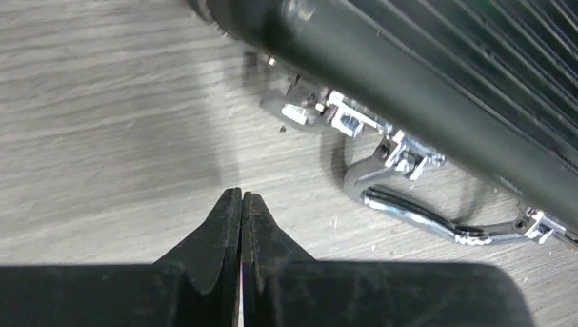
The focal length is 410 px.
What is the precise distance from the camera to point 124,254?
15.8cm

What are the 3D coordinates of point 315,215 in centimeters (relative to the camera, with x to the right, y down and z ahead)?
(1.2, 2.4, 19.1)

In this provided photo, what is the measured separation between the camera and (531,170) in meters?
0.13

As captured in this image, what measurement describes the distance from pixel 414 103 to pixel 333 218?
0.343ft

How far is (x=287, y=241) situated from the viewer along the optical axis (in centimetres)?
9.6

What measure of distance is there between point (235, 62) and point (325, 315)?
0.406 ft

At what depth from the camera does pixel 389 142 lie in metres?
0.15

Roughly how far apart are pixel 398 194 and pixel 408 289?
0.584ft

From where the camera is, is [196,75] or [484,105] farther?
[196,75]

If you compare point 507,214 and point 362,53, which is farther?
point 507,214

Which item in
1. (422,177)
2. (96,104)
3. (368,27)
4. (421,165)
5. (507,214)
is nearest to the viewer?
(368,27)

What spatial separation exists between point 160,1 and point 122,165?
58 mm

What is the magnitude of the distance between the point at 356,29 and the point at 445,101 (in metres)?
0.03

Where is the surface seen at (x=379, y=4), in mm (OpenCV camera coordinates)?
(19, -34, 88)

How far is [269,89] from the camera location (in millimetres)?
155

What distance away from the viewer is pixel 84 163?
5.36 inches

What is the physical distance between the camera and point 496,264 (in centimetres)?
27.3

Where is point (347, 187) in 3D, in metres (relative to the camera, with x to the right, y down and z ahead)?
(0.024, 0.010, 0.180)

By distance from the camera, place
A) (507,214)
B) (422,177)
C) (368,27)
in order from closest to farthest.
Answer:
(368,27) → (422,177) → (507,214)

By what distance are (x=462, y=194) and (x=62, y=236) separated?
7.63 inches

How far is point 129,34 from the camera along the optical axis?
12.5 centimetres

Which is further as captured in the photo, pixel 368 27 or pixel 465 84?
pixel 465 84

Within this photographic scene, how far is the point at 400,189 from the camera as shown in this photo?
0.21 meters
